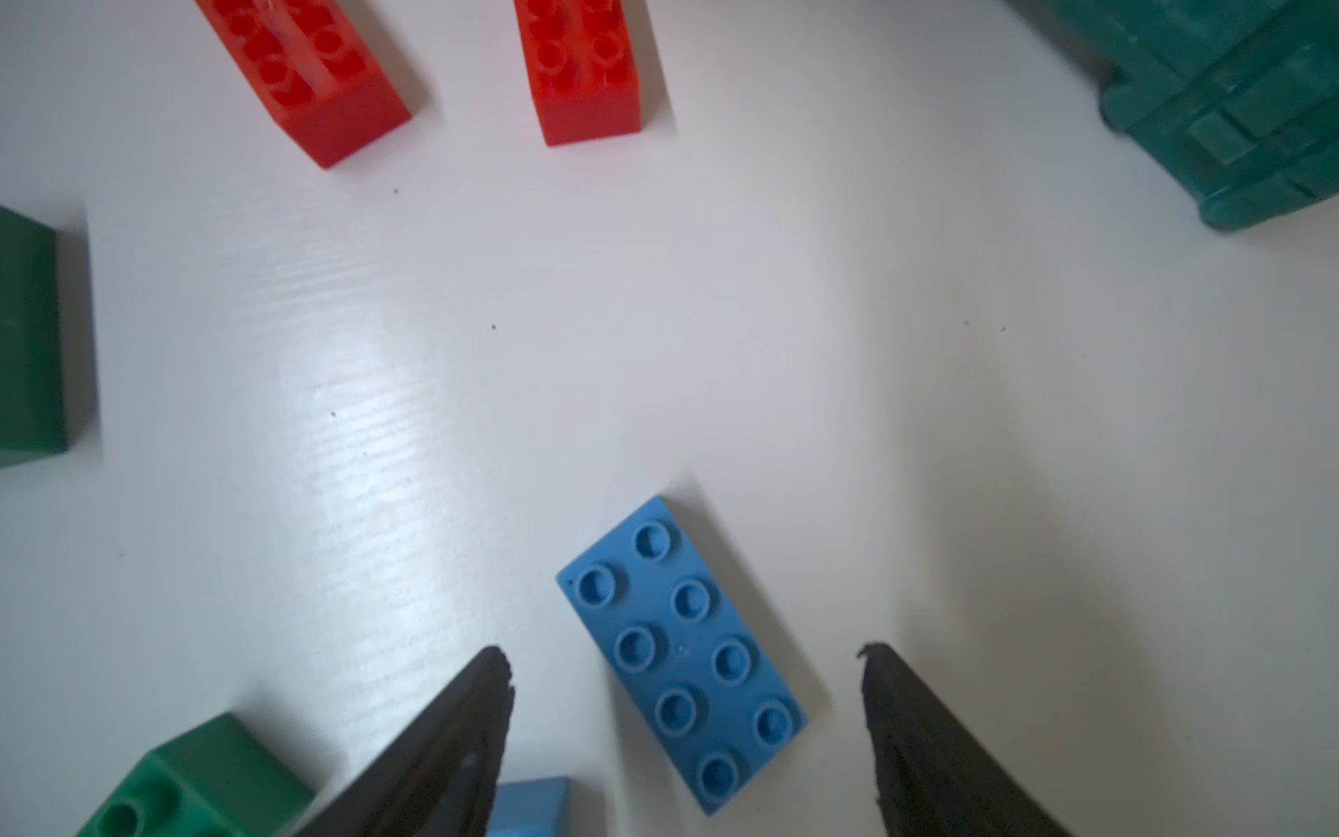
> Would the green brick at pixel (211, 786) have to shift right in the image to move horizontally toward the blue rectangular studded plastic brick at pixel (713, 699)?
Yes
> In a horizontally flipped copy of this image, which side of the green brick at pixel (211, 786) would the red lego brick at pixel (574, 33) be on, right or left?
Left
